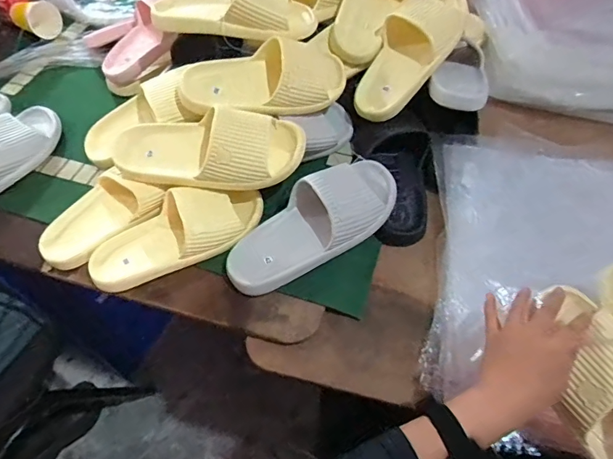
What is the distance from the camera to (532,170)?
0.665m

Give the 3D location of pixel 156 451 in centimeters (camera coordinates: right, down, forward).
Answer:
(-35.5, 52.5, 106.6)

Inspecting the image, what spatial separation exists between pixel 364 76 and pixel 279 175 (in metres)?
0.227

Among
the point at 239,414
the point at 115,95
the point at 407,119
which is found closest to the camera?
the point at 407,119

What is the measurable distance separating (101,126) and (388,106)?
44.7 cm

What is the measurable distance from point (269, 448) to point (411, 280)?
68.1 centimetres

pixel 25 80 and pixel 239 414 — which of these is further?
pixel 239 414

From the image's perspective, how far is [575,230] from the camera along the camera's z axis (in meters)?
0.619

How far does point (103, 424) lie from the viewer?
1.088m

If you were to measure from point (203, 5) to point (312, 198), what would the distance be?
1.122 ft

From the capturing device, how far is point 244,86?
2.139 feet

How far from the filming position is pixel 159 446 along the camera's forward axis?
1072mm

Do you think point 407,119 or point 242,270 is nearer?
point 242,270

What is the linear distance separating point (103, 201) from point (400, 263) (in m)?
0.442

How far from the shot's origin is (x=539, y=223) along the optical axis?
62.9 cm

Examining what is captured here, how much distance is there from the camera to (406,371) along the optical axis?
1.831ft

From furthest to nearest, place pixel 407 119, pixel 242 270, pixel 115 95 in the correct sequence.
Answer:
pixel 115 95, pixel 407 119, pixel 242 270

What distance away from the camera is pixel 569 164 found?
2.179 feet

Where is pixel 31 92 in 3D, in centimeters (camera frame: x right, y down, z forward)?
(-51.1, -25.6, 83.2)

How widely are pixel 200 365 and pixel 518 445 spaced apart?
82.9cm

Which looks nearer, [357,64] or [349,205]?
[349,205]

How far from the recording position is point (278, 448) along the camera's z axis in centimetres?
107.2

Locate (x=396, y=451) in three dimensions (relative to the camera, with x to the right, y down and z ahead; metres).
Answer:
(0.080, 0.197, 0.396)
